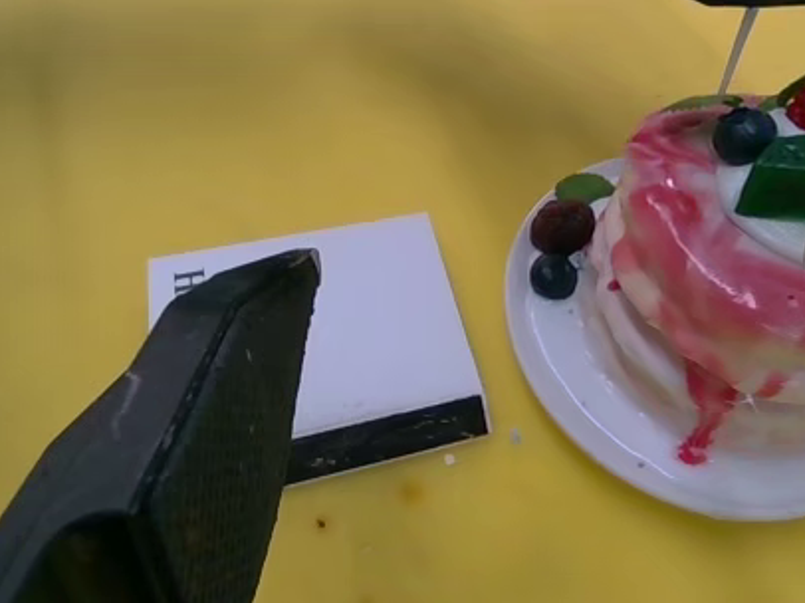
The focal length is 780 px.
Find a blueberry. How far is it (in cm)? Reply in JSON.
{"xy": [746, 129], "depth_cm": 17.7}
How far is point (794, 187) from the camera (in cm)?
16.6
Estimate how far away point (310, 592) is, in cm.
17.6
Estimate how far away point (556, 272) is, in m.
0.220
